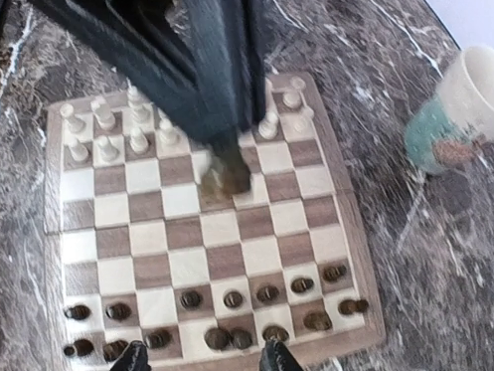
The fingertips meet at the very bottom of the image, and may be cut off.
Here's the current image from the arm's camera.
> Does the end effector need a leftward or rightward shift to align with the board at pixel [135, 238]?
Left, as far as I can tell.
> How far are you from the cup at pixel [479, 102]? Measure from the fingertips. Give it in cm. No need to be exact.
My estimate: 29cm.
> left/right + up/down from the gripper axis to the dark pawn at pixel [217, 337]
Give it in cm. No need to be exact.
Move the gripper 1cm to the right and 13cm down.
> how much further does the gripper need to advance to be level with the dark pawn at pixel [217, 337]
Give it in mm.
Looks like 110mm.
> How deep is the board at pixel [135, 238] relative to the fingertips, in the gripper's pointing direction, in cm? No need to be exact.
That'd be 17cm.
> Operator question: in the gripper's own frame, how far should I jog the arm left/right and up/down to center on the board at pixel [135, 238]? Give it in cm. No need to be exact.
The sideways and vertical offset from the gripper's axis to the board at pixel [135, 238] is 6cm to the left and 8cm down.
